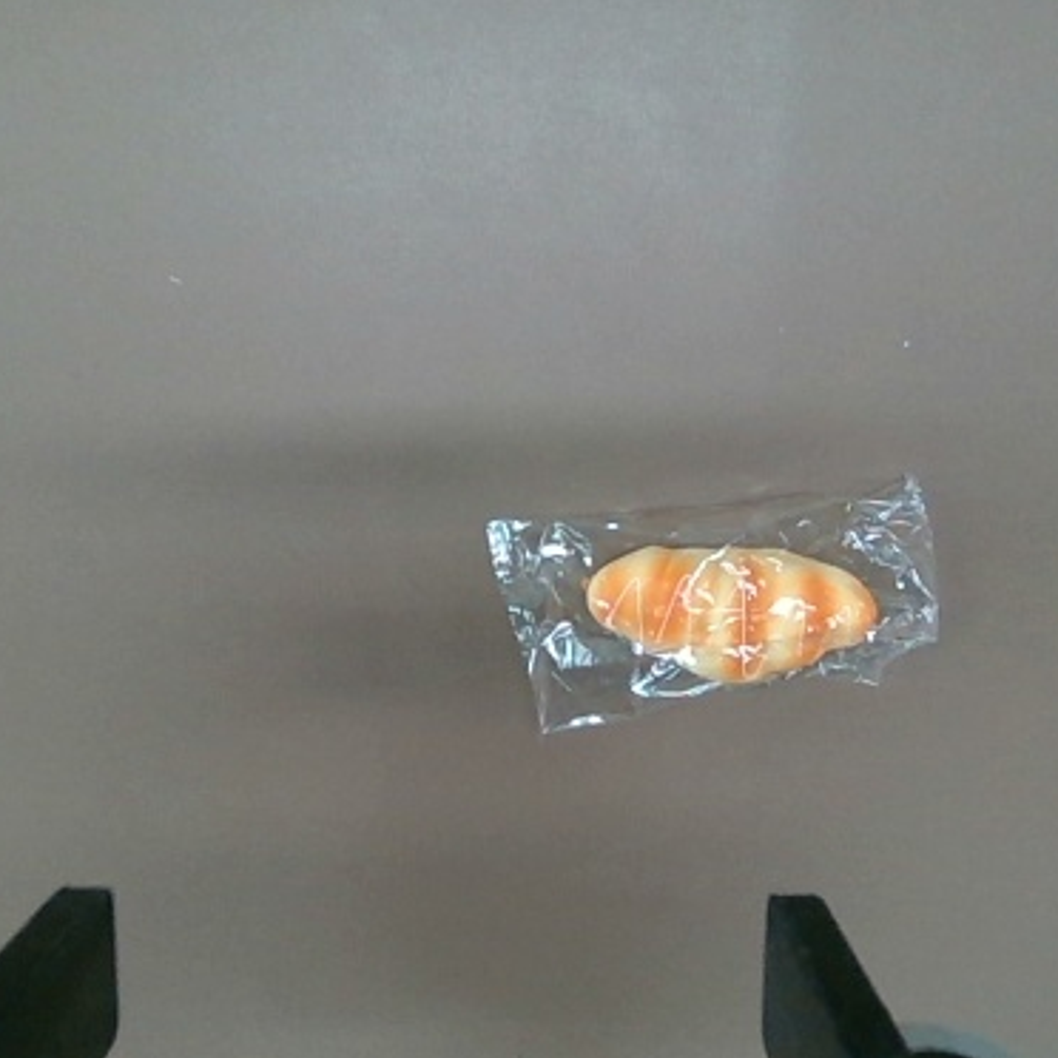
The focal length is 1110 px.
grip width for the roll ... 2.4 in.
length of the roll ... 5.1 in.
